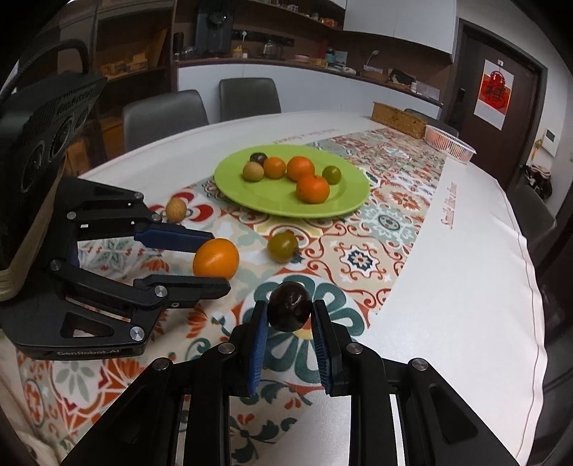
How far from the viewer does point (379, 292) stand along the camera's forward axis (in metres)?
0.19

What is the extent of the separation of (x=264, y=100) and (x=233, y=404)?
1297mm

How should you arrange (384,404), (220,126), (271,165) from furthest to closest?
1. (220,126)
2. (271,165)
3. (384,404)

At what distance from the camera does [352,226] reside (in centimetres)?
25.2

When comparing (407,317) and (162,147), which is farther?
(162,147)

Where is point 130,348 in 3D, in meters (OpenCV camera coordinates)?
(-0.071, 0.045, 0.072)

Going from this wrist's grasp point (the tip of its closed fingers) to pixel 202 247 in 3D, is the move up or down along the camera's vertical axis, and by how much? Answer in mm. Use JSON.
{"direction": "up", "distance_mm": 36}

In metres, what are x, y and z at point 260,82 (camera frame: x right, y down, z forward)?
(-0.163, -0.913, 0.975)

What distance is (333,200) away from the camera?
0.868 ft

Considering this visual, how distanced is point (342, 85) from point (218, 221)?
2011 mm

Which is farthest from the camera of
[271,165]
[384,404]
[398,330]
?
[271,165]

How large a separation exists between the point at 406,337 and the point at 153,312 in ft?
0.60

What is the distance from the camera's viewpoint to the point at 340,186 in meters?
0.30

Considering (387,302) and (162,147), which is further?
(162,147)

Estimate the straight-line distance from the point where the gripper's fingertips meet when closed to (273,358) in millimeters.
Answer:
44

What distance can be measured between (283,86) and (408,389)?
1546 mm

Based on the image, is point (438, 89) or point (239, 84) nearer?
point (239, 84)

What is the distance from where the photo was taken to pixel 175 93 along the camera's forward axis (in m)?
0.68

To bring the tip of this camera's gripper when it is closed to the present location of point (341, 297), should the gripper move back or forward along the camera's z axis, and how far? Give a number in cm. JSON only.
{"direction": "forward", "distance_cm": 5.1}

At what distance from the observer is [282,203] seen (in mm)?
246

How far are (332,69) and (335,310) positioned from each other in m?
2.29

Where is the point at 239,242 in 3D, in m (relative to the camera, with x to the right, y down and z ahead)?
(-0.051, -0.004, 0.216)

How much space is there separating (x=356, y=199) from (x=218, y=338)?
0.21m

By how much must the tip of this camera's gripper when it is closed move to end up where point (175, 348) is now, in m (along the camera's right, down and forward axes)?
(-0.084, 0.038, 0.003)

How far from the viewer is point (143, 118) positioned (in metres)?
0.63

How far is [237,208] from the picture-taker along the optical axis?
256mm

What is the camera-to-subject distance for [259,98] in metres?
1.01
